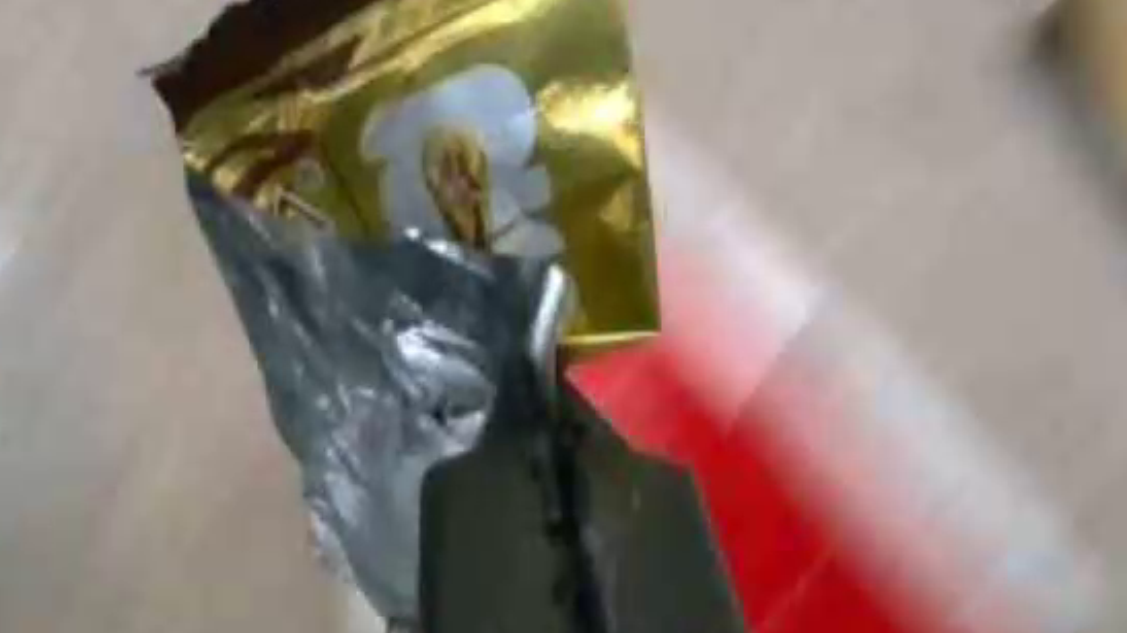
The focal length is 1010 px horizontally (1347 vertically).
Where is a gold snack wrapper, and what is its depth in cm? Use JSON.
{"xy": [423, 81], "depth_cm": 12.9}
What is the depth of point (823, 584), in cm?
23.0
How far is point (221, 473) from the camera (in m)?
0.240
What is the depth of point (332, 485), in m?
0.145
